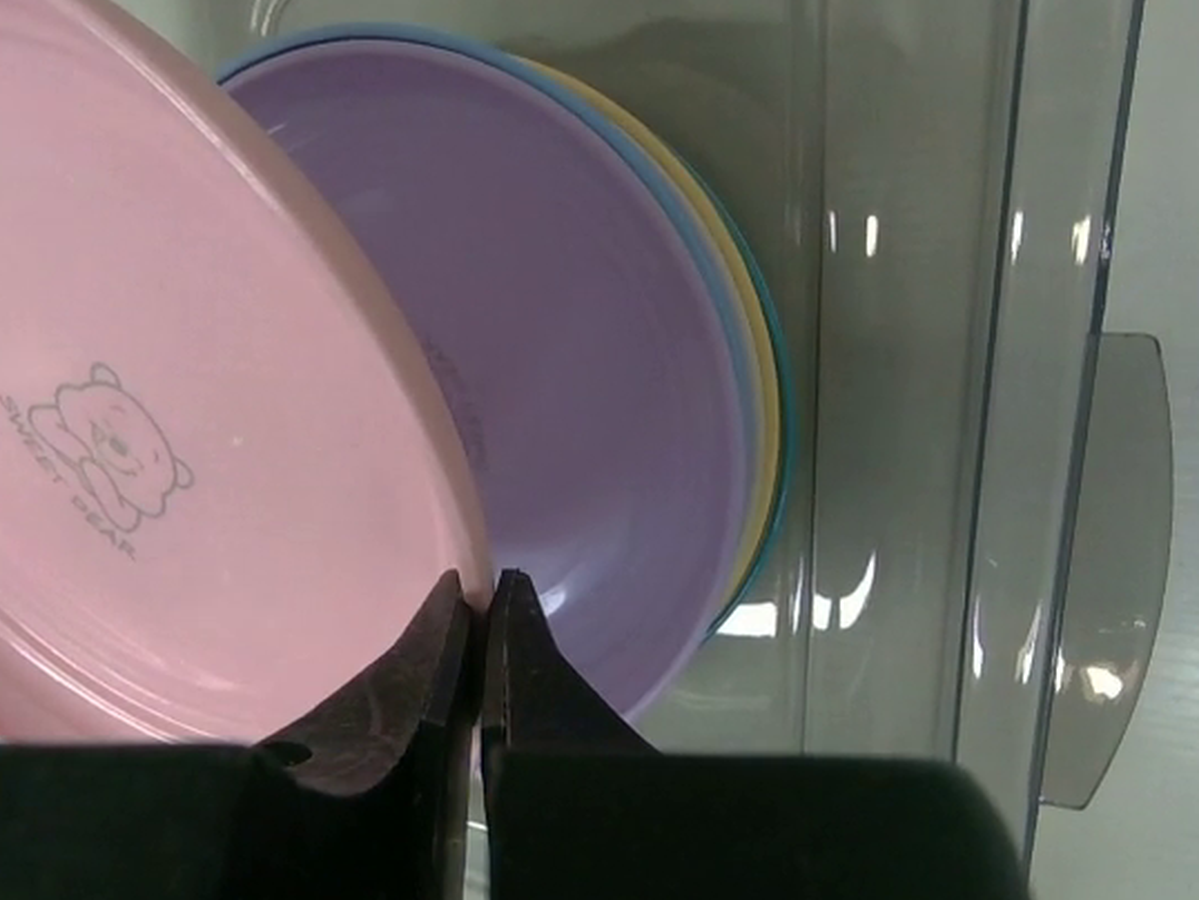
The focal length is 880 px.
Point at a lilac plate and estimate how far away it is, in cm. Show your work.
Pixel: (513, 219)
Edge pixels: (389, 30), (718, 606)
Size in the image = sqrt((718 - 389)^2 + (606 - 30)^2) = 663 px
True size: about 15.4 cm
Distance = focal length * true size / size in the image = 880 * 15.4 / 663 = 20.4 cm
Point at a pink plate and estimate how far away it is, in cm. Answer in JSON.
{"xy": [128, 462], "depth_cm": 17.2}
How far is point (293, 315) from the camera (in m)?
0.135
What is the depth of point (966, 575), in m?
0.244
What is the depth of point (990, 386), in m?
0.227
